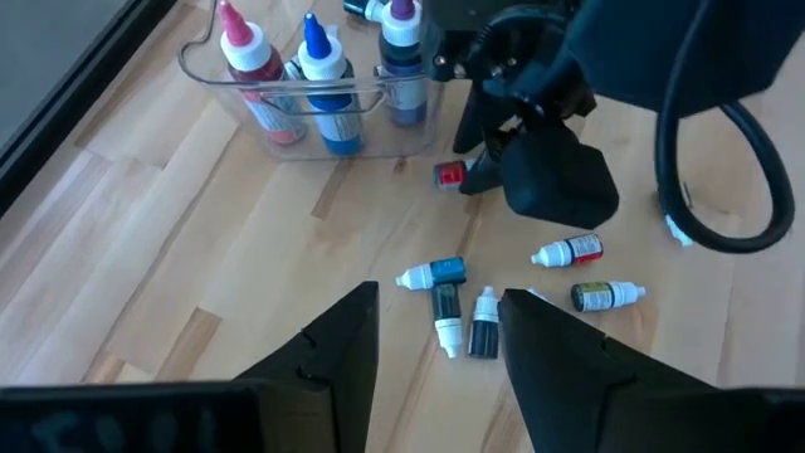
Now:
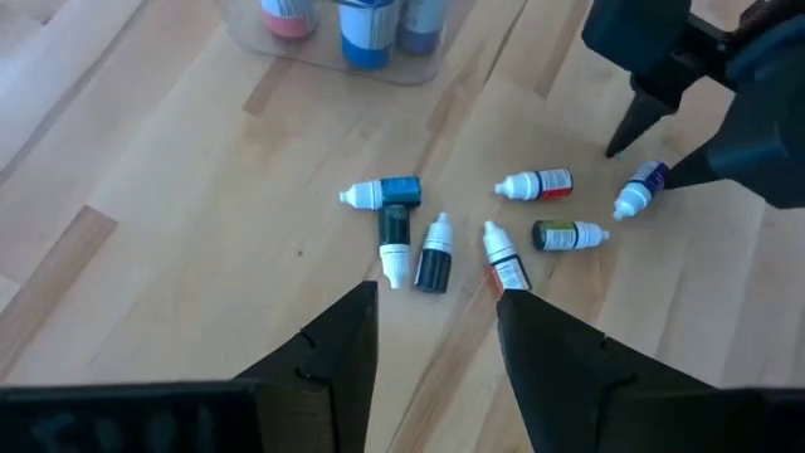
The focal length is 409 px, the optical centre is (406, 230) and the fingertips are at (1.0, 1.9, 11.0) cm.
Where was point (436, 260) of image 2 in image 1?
[485, 330]
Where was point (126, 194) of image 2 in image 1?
[227, 296]
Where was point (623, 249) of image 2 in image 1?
[663, 300]
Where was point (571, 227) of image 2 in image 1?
[606, 287]
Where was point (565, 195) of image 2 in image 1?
[597, 259]
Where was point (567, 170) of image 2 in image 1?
[595, 236]
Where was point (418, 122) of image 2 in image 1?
[457, 208]
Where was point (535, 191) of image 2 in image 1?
[568, 258]
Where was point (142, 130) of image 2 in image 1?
[235, 242]
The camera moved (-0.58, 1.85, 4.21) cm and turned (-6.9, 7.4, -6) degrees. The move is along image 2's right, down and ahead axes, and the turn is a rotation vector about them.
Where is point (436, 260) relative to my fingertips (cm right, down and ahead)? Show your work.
Same point in image 1: (485, 330)
Lens distortion: small
With the camera's turn undone = (485, 330) rotated by (6.9, -7.4, 6) degrees = (422, 283)
Disparity in y = 283 - 260 = 23 px
Pixels from centre = 283 - 230 = 53 px
Depth = (focal length * move down - pixels from centre * move ahead) / disparity = (409 * 1.85 - 53 * 4.21) / 23 = (756.65 - 223.13) / 23 = 533.52 / 23 = 23.2 cm
Right of the camera = (x - centre x) * depth / focal length = (436 - 406) * 23.2 / 409 = 1.7 cm
Down from the camera = (y - centre y) * depth / focal length = (260 - 230) * 23.2 / 409 = 1.7 cm
Offset = (right, down, depth) - fingertips = (1.7, 1.7, 23.2) - (1.0, 1.9, 11.0) = (0.7, -0.2, 12.2) cm
If I closed now, would that point be between the fingertips? no
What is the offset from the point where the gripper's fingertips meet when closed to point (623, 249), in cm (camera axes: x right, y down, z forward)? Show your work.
Same point in image 1: (663, 300)
Lens distortion: small
With the camera's turn undone = (663, 300) rotated by (6.9, -7.4, 6) degrees = (586, 269)
Disparity in x = 586 - 623 = -37 px
Pixels from centre = 586 - 406 = 180 px
Depth = (focal length * move right - pixels from centre * move ahead) / disparity = (409 * (-0.58) - 180 * 4.21) / (-37) = (-237.22 - 757.8) / (-37) = -995.02 / (-37) = 26.9 cm
Right of the camera = (x - centre x) * depth / focal length = (623 - 406) * 26.9 / 409 = 14.3 cm
Down from the camera = (y - centre y) * depth / focal length = (249 - 230) * 26.9 / 409 = 1.2 cm
Offset = (right, down, depth) - fingertips = (14.3, 1.2, 26.9) - (1.0, 1.9, 11.0) = (13.3, -0.7, 15.9) cm
If I closed now, would that point be between the fingertips? no
